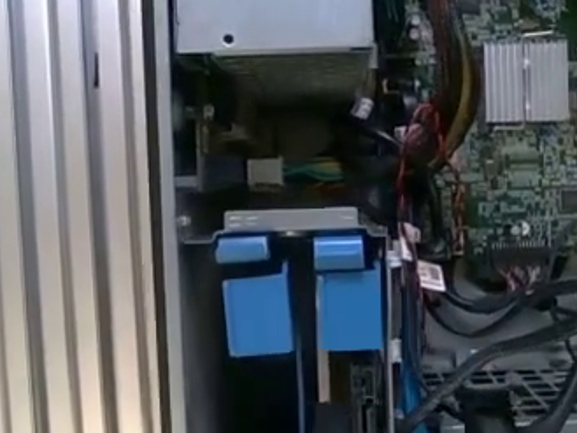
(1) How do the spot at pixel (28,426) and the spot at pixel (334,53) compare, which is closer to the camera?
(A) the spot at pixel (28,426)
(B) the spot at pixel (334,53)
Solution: (B) the spot at pixel (334,53)
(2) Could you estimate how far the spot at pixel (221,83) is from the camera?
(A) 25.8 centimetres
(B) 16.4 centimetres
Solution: (A) 25.8 centimetres
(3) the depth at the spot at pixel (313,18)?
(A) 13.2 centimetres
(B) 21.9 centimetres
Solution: (B) 21.9 centimetres
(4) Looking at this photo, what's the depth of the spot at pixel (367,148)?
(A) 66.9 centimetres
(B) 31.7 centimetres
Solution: (B) 31.7 centimetres
